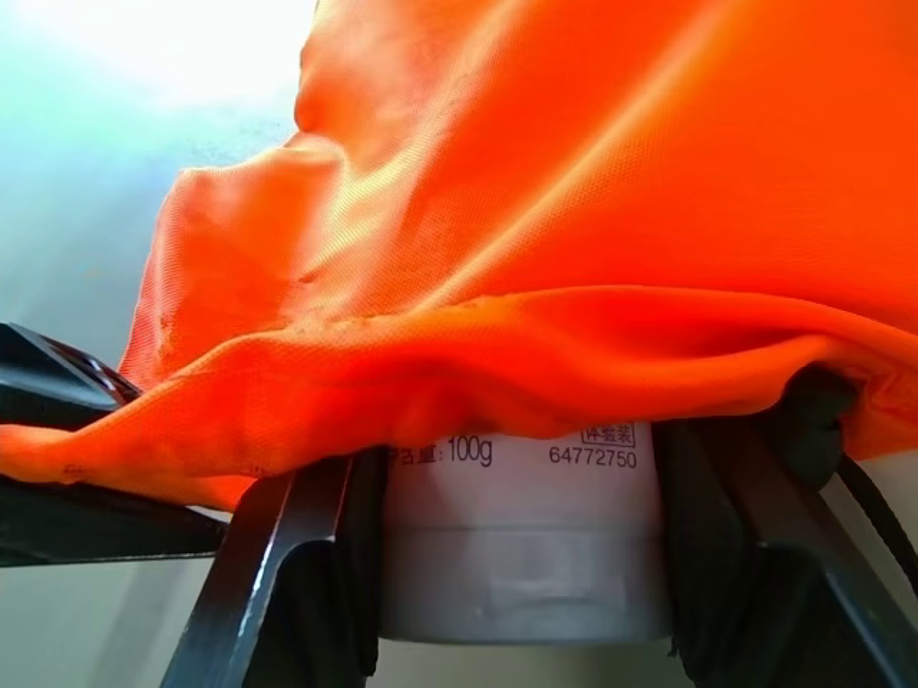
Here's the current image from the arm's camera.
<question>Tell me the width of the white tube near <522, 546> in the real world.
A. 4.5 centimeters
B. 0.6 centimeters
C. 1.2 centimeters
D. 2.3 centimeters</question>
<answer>D</answer>
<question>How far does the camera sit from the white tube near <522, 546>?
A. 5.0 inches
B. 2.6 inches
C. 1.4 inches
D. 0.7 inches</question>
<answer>B</answer>
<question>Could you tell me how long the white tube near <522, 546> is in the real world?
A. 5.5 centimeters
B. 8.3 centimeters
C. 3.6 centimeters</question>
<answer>C</answer>
